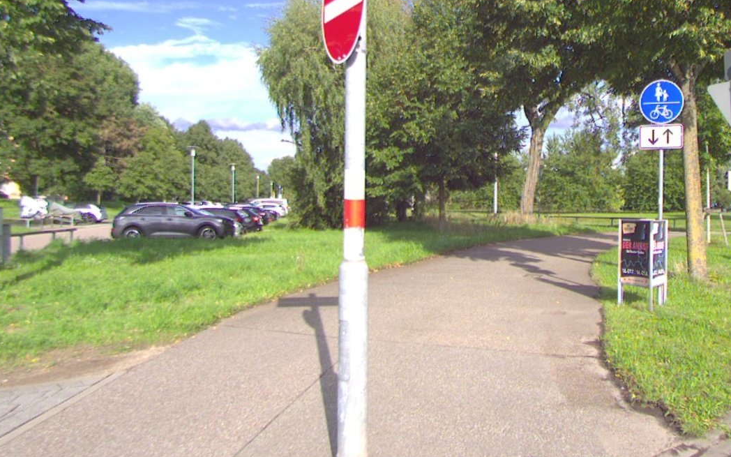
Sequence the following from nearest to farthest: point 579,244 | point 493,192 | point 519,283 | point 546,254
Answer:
point 519,283 < point 546,254 < point 579,244 < point 493,192

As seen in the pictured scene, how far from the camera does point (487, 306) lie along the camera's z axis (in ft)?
31.2

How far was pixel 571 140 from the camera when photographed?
7674 centimetres

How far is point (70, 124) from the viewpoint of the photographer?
68078 mm

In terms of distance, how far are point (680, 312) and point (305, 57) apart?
20767 mm

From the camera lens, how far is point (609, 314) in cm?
865

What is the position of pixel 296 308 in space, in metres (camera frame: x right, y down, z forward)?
(-0.88, 1.01, 9.29)

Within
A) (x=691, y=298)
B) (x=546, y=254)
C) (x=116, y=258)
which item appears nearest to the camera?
(x=691, y=298)

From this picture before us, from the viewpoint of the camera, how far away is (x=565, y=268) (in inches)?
557

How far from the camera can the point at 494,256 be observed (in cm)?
1669

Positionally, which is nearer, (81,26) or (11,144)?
(81,26)

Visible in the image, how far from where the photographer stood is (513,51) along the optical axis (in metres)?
10.2

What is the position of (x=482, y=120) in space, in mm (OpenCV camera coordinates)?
(3963, -3517, 23009)

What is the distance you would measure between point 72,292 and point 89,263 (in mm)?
4369

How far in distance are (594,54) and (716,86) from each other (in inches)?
253

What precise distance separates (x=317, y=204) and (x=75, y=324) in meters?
24.7

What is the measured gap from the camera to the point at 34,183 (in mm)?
72419

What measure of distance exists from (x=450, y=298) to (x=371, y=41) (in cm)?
707

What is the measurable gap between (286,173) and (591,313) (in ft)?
86.9

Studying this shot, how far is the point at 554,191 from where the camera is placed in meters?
76.2

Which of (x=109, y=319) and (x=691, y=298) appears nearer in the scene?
(x=109, y=319)

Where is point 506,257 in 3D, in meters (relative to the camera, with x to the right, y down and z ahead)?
(3.46, 0.67, 16.63)

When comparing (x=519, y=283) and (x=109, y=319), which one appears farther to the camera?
(x=519, y=283)
